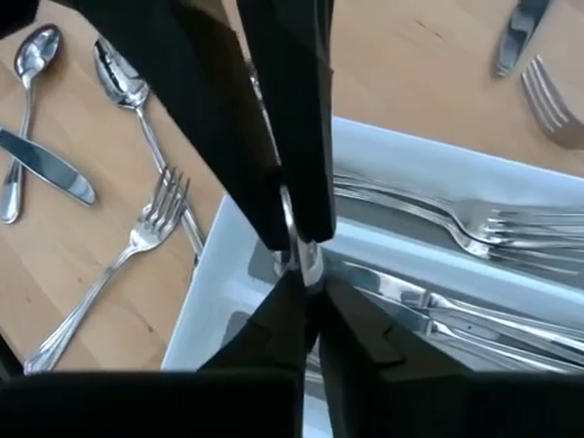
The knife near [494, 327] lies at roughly 10 in from the camera.
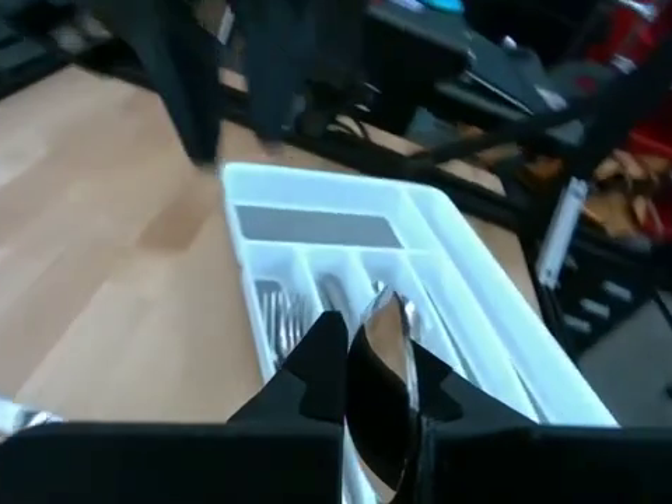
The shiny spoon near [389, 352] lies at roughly 3 in from the camera.
